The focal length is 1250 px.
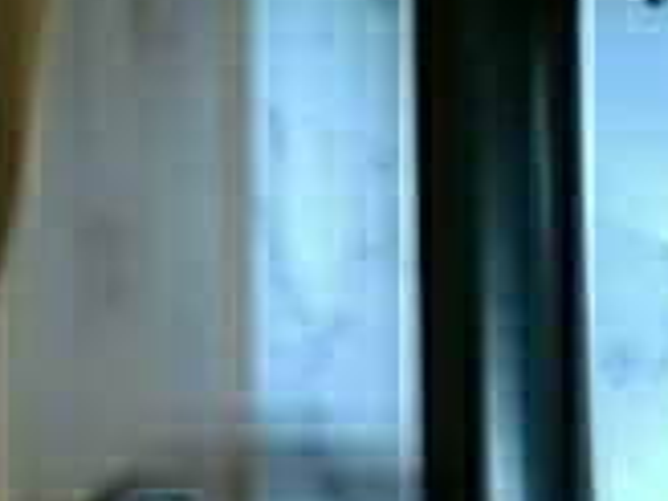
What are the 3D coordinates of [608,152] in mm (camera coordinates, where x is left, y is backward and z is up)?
(-48, -218, 17)

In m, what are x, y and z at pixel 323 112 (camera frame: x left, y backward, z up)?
(0.002, -0.227, 0.025)

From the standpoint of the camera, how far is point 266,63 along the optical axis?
0.752ft

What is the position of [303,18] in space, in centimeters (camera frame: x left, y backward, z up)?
(0.6, -22.9, 4.2)

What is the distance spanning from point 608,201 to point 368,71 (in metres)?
0.049

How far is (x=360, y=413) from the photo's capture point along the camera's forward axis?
22.4 centimetres

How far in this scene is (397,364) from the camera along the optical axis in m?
0.224

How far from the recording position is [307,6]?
0.752 ft

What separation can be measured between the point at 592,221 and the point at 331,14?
0.199ft

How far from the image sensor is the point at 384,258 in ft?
0.739

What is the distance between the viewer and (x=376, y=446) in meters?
0.224

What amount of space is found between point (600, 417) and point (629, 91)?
0.057 m

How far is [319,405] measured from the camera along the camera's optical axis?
0.225 metres

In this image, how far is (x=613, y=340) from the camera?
0.217m

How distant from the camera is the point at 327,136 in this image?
227 mm
